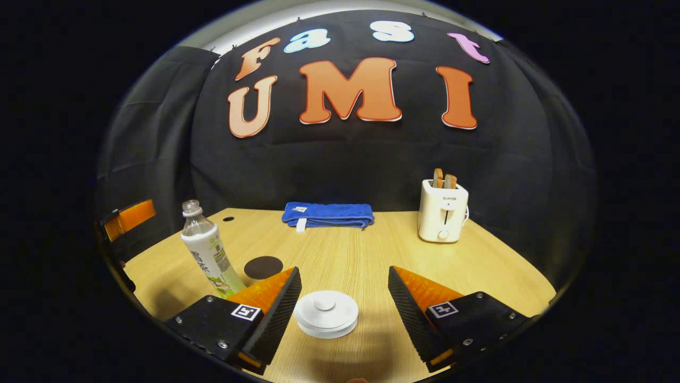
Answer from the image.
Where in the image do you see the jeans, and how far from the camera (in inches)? This photo doesn't show any jeans.
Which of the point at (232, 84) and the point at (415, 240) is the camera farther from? My answer is the point at (232, 84).
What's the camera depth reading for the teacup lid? Roughly 6.2 inches from the viewpoint.
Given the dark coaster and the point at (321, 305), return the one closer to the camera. The nearer one is the point at (321, 305).
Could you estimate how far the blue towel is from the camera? It's about 23.7 inches away.
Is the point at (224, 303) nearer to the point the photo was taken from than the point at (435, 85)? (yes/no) yes
